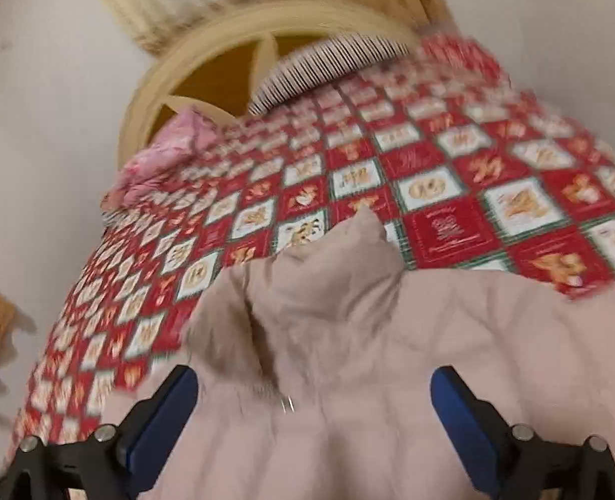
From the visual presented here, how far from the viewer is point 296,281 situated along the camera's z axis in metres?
0.242

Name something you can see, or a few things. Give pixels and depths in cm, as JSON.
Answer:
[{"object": "jacket", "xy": [370, 333], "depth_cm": 23.1}, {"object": "hood", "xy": [320, 283], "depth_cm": 24.1}]

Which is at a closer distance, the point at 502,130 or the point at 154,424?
the point at 154,424

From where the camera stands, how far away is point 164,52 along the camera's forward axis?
123.0cm

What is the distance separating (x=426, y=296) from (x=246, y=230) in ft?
1.099

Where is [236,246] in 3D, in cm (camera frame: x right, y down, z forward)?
(-11.0, -0.6, 47.0)

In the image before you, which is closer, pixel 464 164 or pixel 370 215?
pixel 370 215

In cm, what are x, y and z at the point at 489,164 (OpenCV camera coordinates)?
(24.4, -12.3, 35.4)

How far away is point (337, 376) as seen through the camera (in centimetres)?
22.2

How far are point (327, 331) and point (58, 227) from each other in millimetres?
2202

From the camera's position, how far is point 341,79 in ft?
3.396

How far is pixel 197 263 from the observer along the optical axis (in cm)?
49.7

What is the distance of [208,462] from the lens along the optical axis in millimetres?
201

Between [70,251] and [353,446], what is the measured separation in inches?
87.93

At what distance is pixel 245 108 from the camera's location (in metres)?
1.457

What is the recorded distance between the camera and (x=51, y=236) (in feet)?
4.997

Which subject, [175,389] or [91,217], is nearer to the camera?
[175,389]

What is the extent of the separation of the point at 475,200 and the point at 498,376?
22.3 cm
